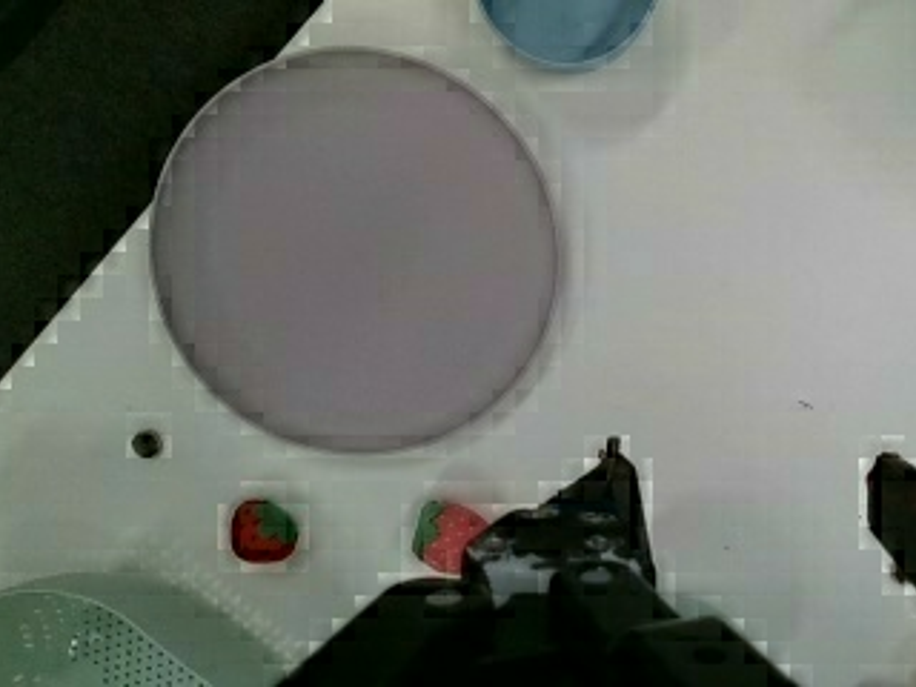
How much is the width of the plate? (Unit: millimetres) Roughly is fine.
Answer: 230
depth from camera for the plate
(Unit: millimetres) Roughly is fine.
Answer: 511
